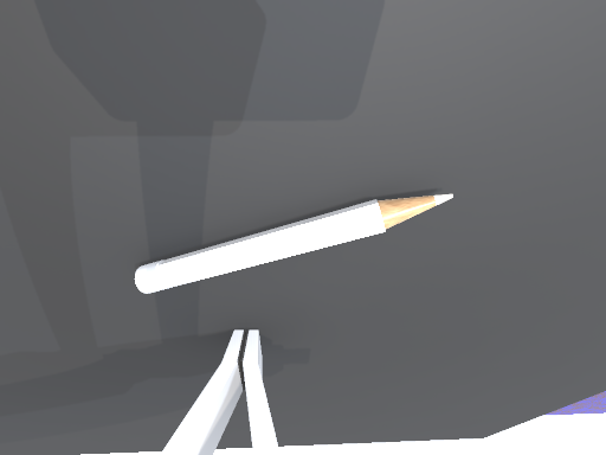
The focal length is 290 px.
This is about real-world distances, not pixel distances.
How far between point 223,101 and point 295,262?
59 millimetres

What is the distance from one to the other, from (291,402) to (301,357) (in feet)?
0.322

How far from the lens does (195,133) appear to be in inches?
2.63

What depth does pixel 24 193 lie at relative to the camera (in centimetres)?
7.8

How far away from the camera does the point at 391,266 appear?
0.107 meters

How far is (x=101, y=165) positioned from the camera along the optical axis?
7.2 cm

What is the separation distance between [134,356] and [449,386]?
21.9 centimetres

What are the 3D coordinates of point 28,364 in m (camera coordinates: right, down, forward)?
(-0.153, 0.077, 0.162)

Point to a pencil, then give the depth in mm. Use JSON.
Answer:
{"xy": [283, 242], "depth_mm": 83}

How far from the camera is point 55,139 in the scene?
67 mm

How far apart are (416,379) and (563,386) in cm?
13.2

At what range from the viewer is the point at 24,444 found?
33.2 cm

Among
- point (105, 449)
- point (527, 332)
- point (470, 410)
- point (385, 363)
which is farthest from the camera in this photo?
point (105, 449)

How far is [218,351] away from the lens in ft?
0.518

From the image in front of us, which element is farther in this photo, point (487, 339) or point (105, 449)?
point (105, 449)

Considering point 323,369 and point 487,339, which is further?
point 323,369

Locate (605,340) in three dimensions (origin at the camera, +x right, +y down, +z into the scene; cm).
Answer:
(17.2, 6.4, 16.5)

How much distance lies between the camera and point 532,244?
100 mm
